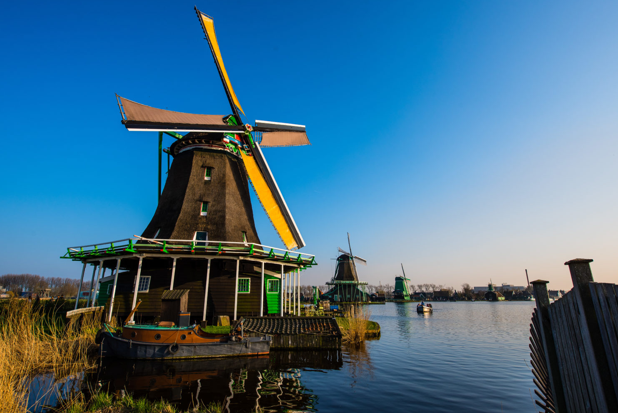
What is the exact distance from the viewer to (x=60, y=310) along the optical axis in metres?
24.5

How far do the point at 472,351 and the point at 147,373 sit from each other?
16.0 m

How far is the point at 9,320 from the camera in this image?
8.56 meters

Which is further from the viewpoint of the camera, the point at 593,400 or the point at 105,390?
the point at 105,390

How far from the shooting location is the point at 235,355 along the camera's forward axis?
43.1 ft

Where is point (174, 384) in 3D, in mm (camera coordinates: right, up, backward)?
(-4087, -5408, -9421)

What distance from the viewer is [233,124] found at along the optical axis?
74.6 ft

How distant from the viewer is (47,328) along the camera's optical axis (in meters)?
16.6

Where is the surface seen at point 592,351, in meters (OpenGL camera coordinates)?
(3.37, -1.73, -3.68)

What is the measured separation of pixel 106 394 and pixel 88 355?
23.4 ft

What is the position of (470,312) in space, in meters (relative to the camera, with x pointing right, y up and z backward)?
(27.23, -17.82, -52.20)

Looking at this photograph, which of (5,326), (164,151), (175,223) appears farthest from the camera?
(164,151)

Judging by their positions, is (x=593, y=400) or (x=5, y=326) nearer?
(x=593, y=400)

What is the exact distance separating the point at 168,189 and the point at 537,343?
21263 millimetres

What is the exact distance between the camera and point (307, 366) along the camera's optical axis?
12608 mm

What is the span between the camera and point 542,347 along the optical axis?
5.49 meters

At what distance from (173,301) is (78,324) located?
21.3 ft

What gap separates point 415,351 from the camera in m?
16.6

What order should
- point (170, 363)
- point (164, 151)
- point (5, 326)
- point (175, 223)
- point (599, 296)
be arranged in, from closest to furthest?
point (599, 296), point (5, 326), point (170, 363), point (175, 223), point (164, 151)

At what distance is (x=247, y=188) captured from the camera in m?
23.3

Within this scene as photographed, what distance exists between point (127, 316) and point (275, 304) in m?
8.84

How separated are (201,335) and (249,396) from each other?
5556 millimetres

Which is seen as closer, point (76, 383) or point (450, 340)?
point (76, 383)
